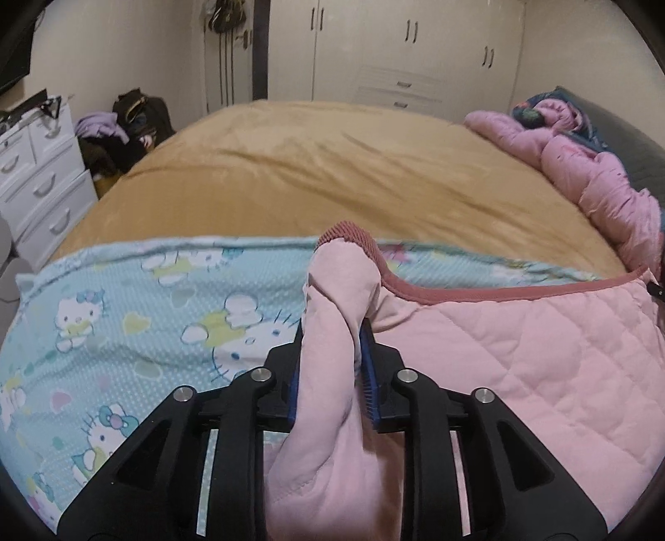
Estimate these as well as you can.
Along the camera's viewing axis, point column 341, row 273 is 12.2 cm out.
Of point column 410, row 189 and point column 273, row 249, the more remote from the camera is point column 410, row 189.
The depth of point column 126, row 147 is 90.4 cm.
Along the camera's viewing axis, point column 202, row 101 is 224.4 cm out.
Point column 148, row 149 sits 109.6 cm from the camera.
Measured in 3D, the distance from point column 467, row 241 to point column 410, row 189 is 16.1 cm.
